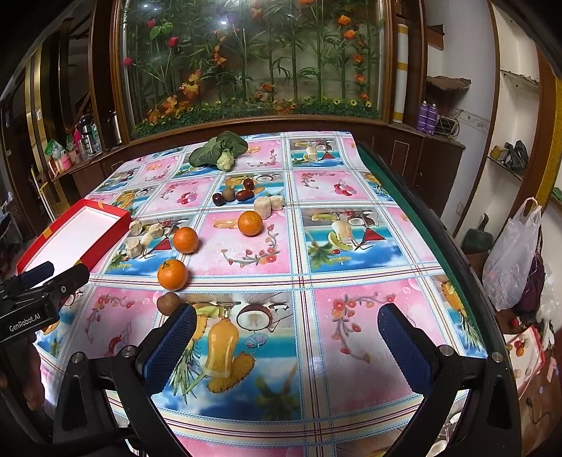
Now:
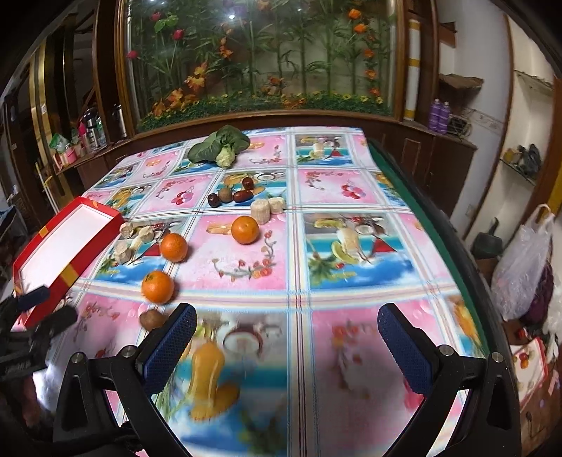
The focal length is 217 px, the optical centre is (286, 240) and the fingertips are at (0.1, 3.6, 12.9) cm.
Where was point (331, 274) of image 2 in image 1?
[328, 259]
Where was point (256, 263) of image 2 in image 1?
[262, 251]
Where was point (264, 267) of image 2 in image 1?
[269, 254]
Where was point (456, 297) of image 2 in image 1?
[442, 277]
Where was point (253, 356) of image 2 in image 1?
[265, 329]
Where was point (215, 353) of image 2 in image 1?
[230, 329]
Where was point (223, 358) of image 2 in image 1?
[237, 332]
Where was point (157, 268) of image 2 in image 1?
[170, 259]
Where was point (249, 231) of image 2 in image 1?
[254, 223]
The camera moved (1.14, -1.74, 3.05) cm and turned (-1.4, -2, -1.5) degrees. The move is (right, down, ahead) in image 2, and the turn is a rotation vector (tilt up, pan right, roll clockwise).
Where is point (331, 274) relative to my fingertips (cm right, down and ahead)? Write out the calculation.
Match in image 1: (328, 259)
Lens distortion: small
With the camera's turn undone = (328, 259) rotated by (1.4, 2, 1.5) degrees = (335, 255)
Parallax in y = 255 - 274 = -19 px
Pixels from centre = 255 - 240 = 15 px
Depth = (focal length * move down - pixels from centre * move ahead) / parallax = (217 * (-1.74) - 15 * 3.05) / (-19) = (-377.58 - 45.75) / (-19) = -423.33 / (-19) = 22.3 cm
Right of the camera = (x - centre x) * depth / focal length = (331 - 286) * 22.3 / 217 = 4.6 cm
Down from the camera = (y - centre y) * depth / focal length = (274 - 240) * 22.3 / 217 = 3.5 cm
From the fingertips = (right, down, depth) - fingertips = (4.6, 3.5, 22.3) - (0.1, 3.6, 12.9) = (4.5, -0.1, 9.4) cm
Would closing now pinch that exact spot? no
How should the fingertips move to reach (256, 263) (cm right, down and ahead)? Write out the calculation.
Match in image 1: (262, 251)
Lens distortion: small
With the camera's turn undone = (262, 251) rotated by (1.4, 2, 1.5) degrees = (269, 245)
Parallax in y = 245 - 263 = -18 px
Pixels from centre = 245 - 240 = 5 px
Depth = (focal length * move down - pixels from centre * move ahead) / parallax = (217 * (-1.74) - 5 * 3.05) / (-18) = (-377.58 - 15.25) / (-18) = -392.83 / (-18) = 21.8 cm
Right of the camera = (x - centre x) * depth / focal length = (256 - 286) * 21.8 / 217 = -3.0 cm
Down from the camera = (y - centre y) * depth / focal length = (263 - 240) * 21.8 / 217 = 2.3 cm
From the fingertips = (right, down, depth) - fingertips = (-3.0, 2.3, 21.8) - (0.1, 3.6, 12.9) = (-3.1, -1.3, 8.9) cm
Would closing now pinch that exact spot? no
